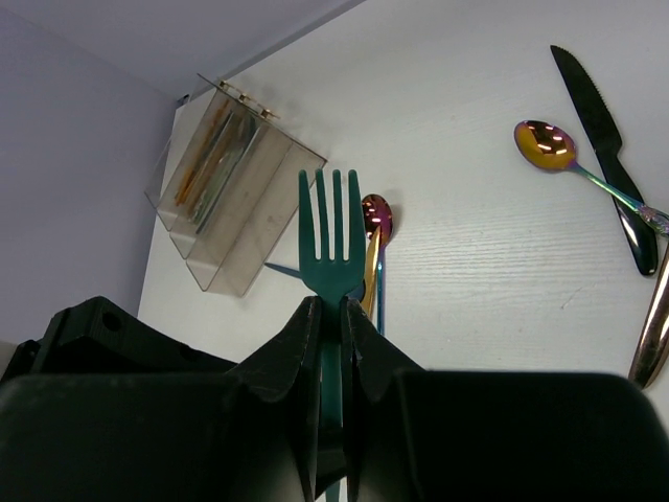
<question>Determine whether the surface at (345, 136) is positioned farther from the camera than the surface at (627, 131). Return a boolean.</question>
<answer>true</answer>
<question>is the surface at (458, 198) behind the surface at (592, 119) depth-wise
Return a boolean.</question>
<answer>true</answer>
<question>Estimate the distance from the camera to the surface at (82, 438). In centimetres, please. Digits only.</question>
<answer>3.1</answer>
